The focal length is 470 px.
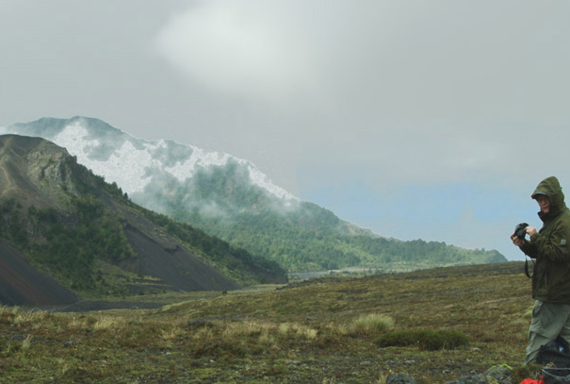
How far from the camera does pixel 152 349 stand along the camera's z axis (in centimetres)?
1369

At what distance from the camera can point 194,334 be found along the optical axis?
16419 millimetres

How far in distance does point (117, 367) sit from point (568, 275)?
9.65m

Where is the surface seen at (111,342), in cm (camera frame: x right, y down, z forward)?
(-531, 459, 1390)

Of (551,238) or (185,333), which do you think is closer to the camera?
(551,238)

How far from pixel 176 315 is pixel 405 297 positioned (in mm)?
24219

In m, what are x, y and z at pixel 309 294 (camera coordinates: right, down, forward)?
(2.62, 11.61, 52.72)

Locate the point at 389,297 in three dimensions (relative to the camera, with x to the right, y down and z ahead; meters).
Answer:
(10.11, 10.41, 46.53)

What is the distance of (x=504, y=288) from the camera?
40.2 metres

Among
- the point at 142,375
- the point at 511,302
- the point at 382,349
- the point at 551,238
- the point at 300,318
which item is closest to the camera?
the point at 551,238

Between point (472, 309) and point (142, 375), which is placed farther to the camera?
point (472, 309)

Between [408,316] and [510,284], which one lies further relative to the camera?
[510,284]

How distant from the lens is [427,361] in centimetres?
1165

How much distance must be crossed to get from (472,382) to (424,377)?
8.26 ft

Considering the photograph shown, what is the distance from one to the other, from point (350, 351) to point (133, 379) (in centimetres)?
647

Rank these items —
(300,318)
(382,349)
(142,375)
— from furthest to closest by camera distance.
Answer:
1. (300,318)
2. (382,349)
3. (142,375)

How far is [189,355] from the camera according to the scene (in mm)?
12982

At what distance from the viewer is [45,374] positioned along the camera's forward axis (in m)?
10.2

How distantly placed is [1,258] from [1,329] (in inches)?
2819

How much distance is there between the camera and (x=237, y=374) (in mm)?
10619

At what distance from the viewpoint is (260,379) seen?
396 inches

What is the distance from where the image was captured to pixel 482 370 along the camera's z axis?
10.4m

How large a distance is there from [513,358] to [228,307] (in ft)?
135
